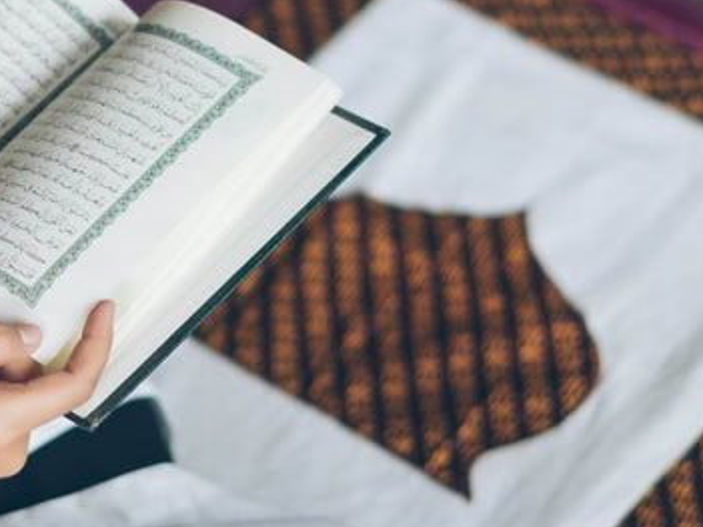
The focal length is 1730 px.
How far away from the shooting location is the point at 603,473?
1282 mm

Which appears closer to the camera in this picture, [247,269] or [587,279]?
[247,269]

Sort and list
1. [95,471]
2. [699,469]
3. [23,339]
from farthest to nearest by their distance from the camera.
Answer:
[699,469] → [95,471] → [23,339]

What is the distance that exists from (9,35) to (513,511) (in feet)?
1.80

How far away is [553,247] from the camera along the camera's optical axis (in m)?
1.40

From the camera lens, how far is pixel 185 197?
84 centimetres

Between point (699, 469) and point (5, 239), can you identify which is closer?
point (5, 239)

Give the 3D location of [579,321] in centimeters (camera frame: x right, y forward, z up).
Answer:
(17, 136, -4)

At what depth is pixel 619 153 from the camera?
57.2 inches

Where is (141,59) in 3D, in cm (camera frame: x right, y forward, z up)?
(-11, 87, 10)

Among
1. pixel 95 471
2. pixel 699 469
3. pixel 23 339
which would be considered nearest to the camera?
pixel 23 339

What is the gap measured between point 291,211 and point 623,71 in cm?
69

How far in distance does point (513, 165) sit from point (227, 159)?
2.04 ft

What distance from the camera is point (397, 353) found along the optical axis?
52.6 inches

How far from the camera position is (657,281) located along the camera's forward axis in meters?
1.38

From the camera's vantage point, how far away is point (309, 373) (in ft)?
4.35

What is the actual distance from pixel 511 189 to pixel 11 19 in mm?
603

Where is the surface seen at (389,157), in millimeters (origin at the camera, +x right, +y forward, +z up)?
(30, 1436, 87)

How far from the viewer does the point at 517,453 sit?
129 cm

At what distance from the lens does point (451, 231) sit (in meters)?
1.40

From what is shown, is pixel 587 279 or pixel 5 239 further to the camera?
pixel 587 279

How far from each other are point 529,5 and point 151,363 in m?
0.80

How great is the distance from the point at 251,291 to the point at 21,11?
49cm
